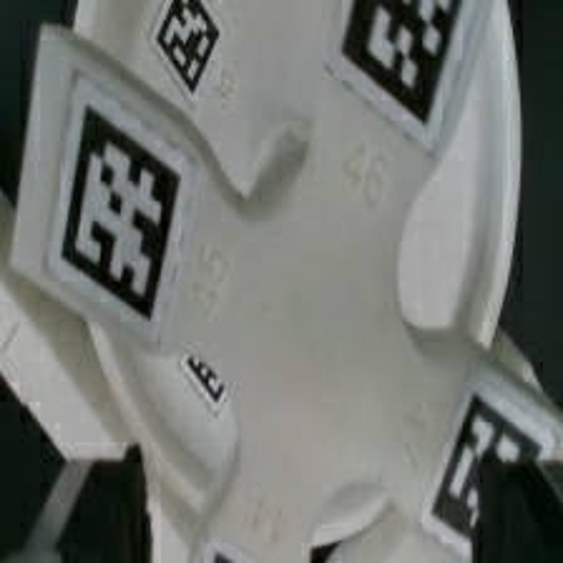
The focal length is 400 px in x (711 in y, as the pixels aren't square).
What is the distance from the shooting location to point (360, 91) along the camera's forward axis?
0.260 feet

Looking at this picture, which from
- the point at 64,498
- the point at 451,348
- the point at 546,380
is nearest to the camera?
the point at 64,498

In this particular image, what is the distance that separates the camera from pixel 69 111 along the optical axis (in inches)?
3.05

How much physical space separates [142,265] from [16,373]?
12.8 centimetres

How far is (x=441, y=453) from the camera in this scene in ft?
0.310

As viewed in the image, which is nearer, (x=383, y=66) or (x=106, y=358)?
(x=383, y=66)

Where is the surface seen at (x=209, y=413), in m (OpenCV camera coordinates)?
(-0.040, 0.040, 0.208)

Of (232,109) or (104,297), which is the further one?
(232,109)

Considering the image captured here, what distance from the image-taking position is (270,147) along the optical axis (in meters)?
0.184

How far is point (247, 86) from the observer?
0.599ft

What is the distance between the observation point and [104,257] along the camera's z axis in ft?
0.271

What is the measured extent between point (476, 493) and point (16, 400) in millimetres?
215

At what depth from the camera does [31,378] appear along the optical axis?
174 mm

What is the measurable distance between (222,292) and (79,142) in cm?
3.3

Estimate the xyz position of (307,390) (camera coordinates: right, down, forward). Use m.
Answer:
(0.005, 0.015, 0.090)

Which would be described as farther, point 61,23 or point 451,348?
point 61,23

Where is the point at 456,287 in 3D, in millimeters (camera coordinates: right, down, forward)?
(87, 3, 203)

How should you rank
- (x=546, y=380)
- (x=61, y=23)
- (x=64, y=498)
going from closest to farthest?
(x=64, y=498) → (x=61, y=23) → (x=546, y=380)

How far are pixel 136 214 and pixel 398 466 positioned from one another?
0.220ft

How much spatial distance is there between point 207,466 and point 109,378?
0.057 metres

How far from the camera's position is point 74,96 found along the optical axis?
77 millimetres

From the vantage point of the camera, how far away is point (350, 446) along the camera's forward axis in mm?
93
